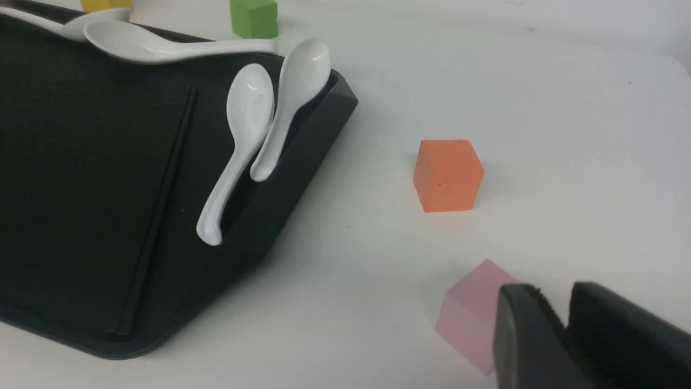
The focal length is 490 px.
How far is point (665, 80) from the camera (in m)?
0.483
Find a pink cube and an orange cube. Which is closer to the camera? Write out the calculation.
Pink cube: pixel (468, 308), depth ≈ 22.4 cm
Orange cube: pixel (449, 170), depth ≈ 30.1 cm
Depths: 22.4 < 30.1
Answer: pink cube
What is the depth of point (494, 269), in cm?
24.3
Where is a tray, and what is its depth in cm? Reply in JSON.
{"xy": [185, 270], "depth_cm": 27.3}
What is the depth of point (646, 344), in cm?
8.7
